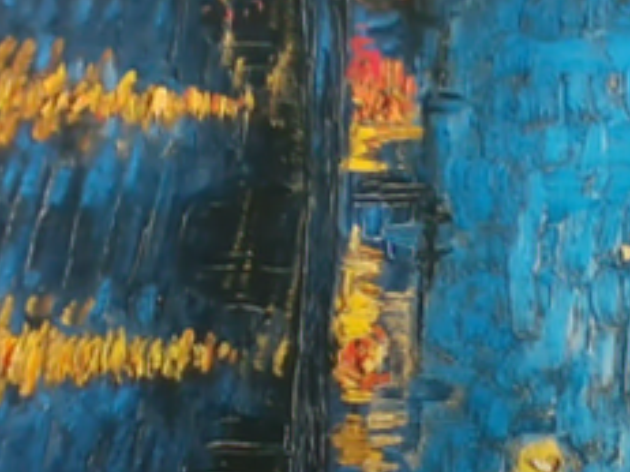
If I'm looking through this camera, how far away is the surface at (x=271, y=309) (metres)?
0.577
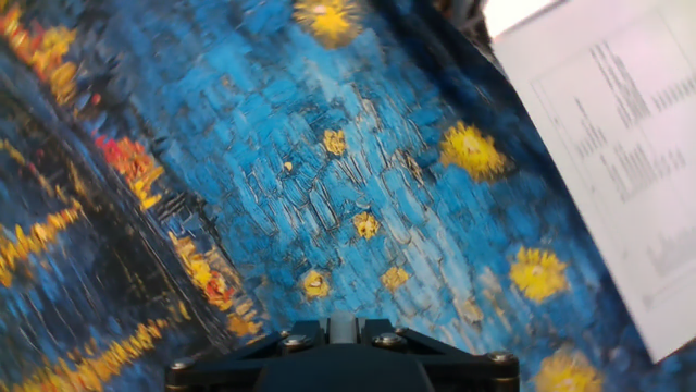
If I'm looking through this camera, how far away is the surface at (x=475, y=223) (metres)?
0.440
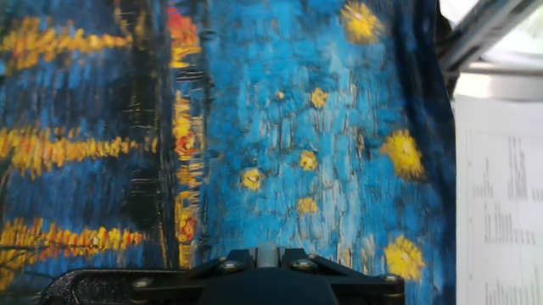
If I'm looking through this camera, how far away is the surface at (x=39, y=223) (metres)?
0.457
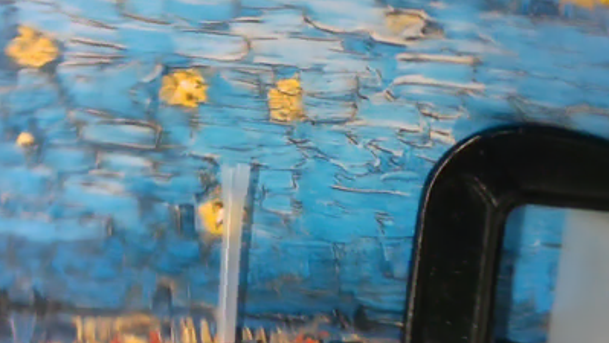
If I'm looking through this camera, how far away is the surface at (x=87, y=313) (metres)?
0.390
